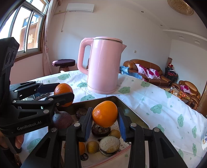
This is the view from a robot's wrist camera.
distance camera the cut fruit at (109, 145)
(Unit: meters) Number only.
0.11

Which is the far one, the point at (149, 71) or the point at (119, 29)?
point at (149, 71)

What is the distance between the camera and the point at (84, 57) (meters)? Number only.
2.16

I need the depth offset of the point at (141, 71) relative to the point at (115, 130), please. (Unit: meters) Number only.
1.96

Between the cut fruit at (109, 145) and the point at (130, 32), how far is it (meters)? Number only.
2.99

Tell me the distance from the viewpoint to the point at (130, 32). (Unit: meters) Number only.
2.12

What's the range from the camera to the point at (135, 71) (meters)? Number only.
2.15

